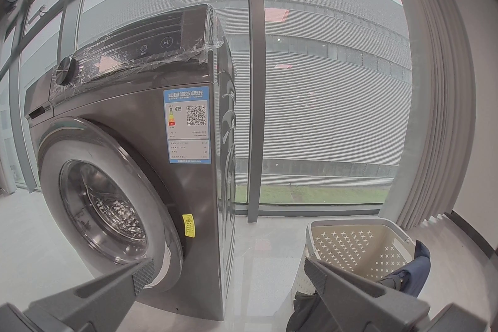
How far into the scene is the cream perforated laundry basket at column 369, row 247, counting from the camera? approximately 48.0 cm
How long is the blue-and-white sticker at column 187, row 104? approximately 10.7 cm
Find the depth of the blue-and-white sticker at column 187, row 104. approximately 20.5 cm
